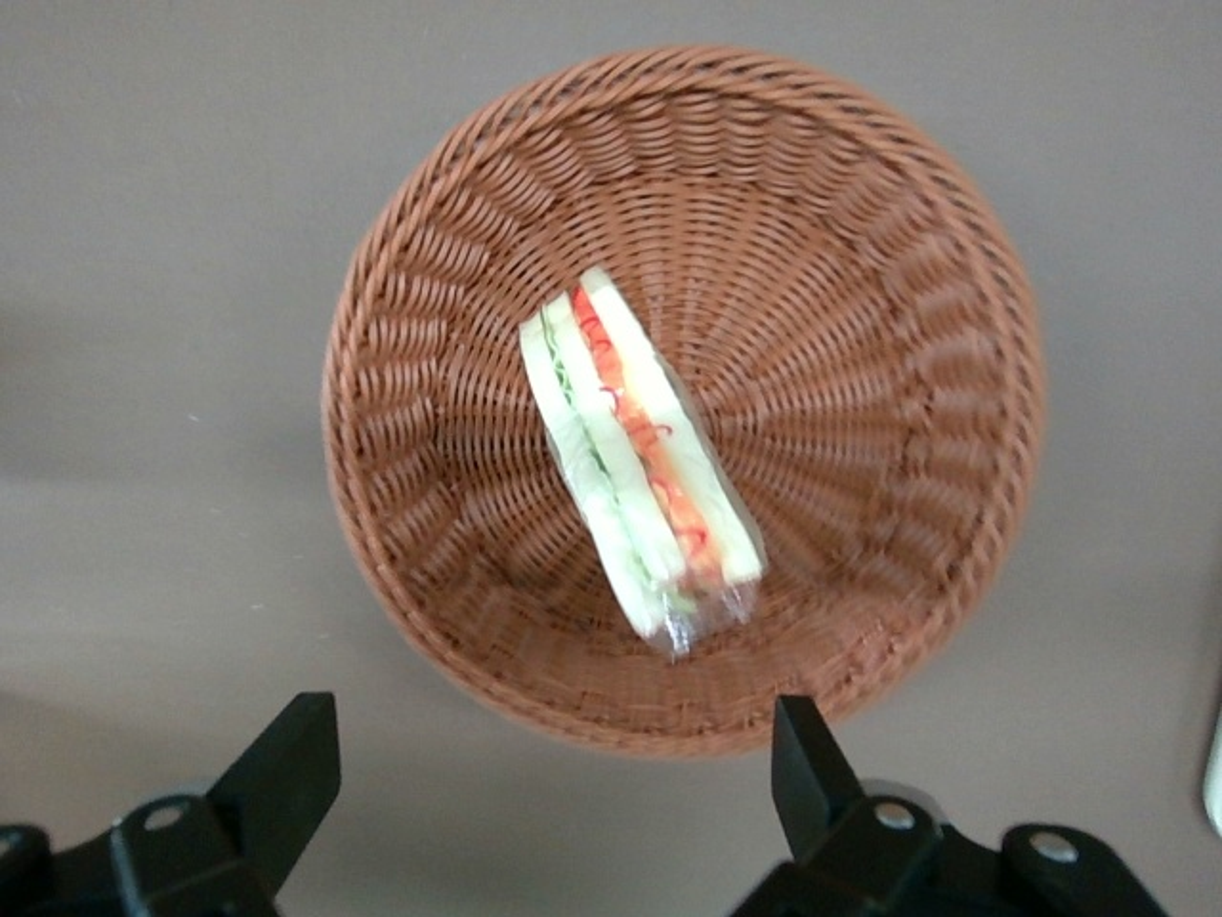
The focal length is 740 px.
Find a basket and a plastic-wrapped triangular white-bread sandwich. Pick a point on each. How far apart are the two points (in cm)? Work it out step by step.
Basket: at (816, 268), depth ≈ 32.7 cm
Plastic-wrapped triangular white-bread sandwich: at (676, 535), depth ≈ 24.7 cm
Offset across the image ≈ 13.0 cm
Depth offset = 32.7 - 24.7 = 8.0 cm
Distance = sqrt(offset across the image^2 + depth offset^2) = sqrt(13.0^2 + 8.0^2) = 15.3 cm
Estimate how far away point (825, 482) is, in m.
0.35
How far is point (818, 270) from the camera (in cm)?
32.7
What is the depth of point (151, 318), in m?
0.35
